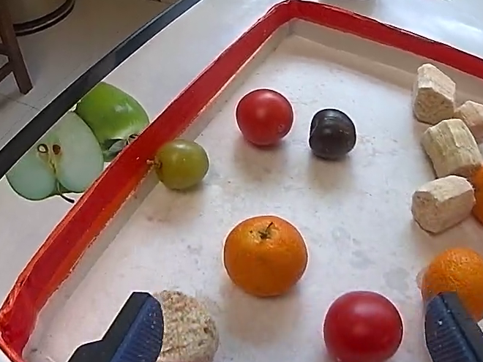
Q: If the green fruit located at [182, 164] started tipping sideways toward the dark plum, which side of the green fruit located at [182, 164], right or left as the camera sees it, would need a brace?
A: right
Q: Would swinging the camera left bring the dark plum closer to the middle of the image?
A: no
